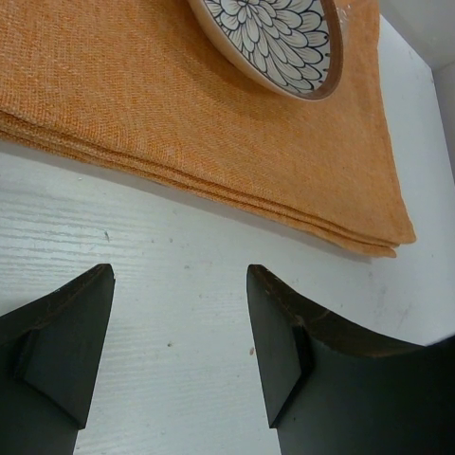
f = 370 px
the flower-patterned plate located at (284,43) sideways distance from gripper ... right by 8.6 cm
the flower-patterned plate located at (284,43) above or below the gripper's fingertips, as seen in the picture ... above
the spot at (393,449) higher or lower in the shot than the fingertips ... lower
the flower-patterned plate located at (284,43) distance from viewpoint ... 34.0 cm
